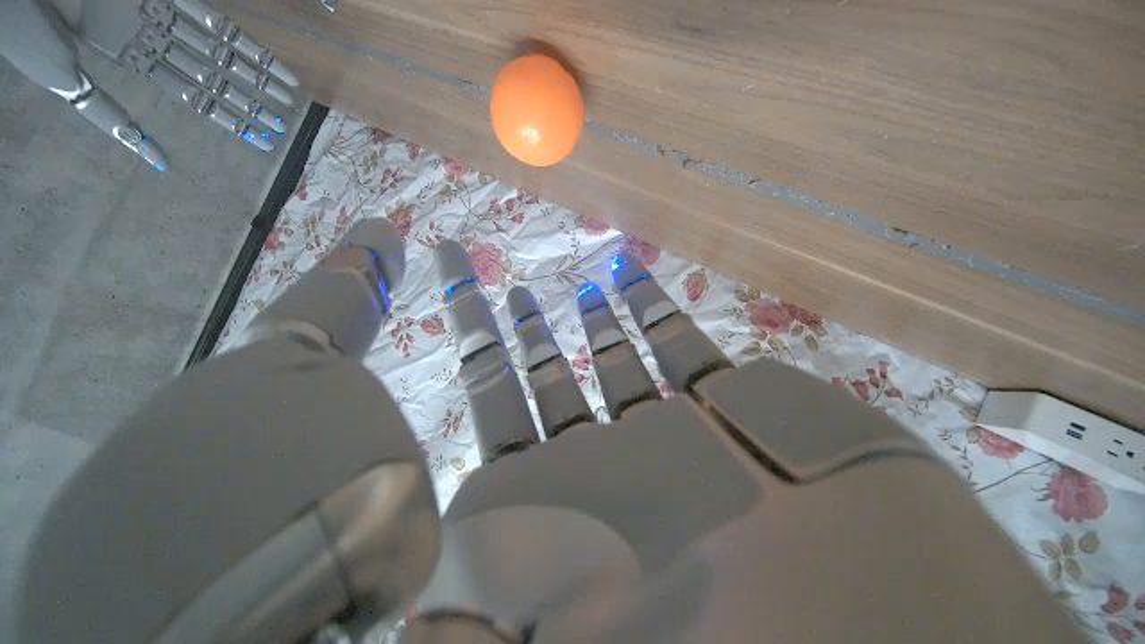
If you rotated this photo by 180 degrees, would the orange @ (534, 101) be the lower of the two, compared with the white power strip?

yes

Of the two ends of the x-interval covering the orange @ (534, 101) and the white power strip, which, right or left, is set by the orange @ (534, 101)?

left

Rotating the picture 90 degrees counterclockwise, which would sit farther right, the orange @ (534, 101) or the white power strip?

the white power strip

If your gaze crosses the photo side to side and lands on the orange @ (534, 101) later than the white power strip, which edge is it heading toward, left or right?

left

